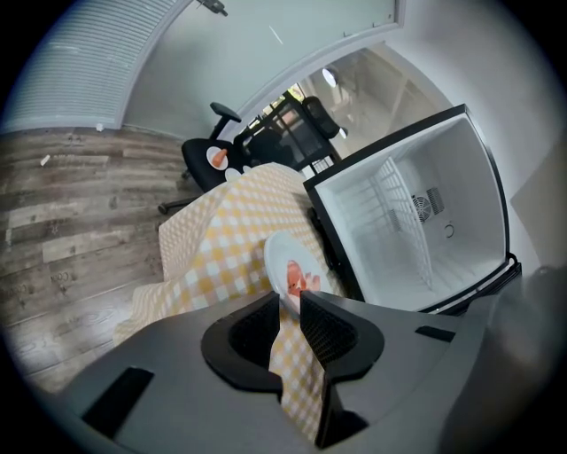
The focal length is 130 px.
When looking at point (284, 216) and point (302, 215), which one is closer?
point (284, 216)

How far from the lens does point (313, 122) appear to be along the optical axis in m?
0.825

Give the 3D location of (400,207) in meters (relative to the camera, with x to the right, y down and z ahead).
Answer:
(0.307, -0.051, 0.294)

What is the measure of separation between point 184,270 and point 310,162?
102.4 centimetres

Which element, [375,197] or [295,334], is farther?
[375,197]

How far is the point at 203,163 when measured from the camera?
505mm

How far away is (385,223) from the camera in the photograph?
15.54 inches

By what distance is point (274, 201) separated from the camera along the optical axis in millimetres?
232

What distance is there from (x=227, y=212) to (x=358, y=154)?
0.845 ft

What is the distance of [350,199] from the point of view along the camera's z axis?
1.413ft

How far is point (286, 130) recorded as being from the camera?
0.836 m

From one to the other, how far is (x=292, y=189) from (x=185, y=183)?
0.955m

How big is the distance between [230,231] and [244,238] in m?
0.018

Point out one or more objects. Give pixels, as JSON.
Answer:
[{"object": "plate", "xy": [285, 262]}]

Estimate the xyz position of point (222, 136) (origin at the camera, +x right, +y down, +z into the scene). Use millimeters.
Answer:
(-669, -953, 1183)

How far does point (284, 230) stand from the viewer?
21.9cm

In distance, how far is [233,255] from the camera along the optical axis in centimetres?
12.0

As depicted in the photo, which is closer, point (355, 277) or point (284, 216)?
point (284, 216)
